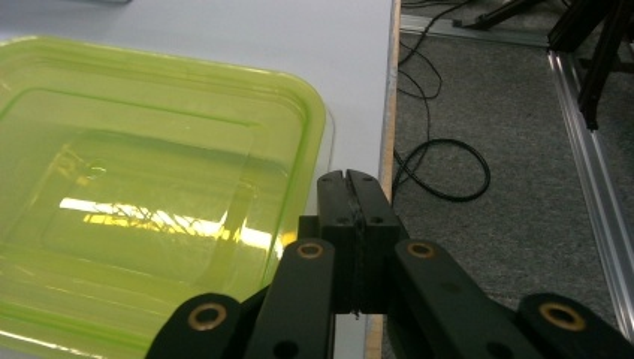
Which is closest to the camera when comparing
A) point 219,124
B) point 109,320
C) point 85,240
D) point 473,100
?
point 109,320

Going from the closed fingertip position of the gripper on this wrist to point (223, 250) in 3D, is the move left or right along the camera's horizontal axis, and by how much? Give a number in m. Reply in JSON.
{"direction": "left", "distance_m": 0.052}

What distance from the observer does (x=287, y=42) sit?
21.8 centimetres

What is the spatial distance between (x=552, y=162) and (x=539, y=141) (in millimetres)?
73

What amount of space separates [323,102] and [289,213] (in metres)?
0.076

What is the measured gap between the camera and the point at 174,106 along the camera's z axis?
0.628 ft

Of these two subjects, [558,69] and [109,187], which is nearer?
[109,187]

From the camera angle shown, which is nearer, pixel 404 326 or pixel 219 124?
pixel 404 326

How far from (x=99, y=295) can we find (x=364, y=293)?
118 millimetres

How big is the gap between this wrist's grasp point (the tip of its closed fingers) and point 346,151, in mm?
71

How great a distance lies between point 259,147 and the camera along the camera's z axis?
0.179 meters

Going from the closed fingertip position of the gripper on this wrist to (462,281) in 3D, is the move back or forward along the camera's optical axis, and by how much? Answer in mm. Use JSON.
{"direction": "back", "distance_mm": 50}

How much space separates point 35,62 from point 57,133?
6.2 cm

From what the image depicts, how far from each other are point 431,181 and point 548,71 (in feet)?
2.085

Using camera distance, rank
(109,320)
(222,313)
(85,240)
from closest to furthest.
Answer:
1. (222,313)
2. (109,320)
3. (85,240)

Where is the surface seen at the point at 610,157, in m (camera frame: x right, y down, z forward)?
(0.841, -0.064, 0.918)

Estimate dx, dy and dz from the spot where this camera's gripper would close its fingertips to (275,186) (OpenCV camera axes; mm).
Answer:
(-30, -5, 56)

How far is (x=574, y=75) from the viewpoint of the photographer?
1.064 meters

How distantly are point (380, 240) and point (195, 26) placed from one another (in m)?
0.212

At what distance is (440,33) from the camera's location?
3.772ft

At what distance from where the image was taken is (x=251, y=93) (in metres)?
0.193

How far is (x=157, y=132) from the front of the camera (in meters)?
0.184

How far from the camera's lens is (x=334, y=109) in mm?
192

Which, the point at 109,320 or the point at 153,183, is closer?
the point at 109,320

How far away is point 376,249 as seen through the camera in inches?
3.13

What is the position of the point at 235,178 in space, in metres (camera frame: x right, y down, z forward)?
(-0.042, -0.001, 0.171)

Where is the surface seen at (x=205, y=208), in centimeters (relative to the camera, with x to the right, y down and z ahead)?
(-5.5, 1.4, 16.4)
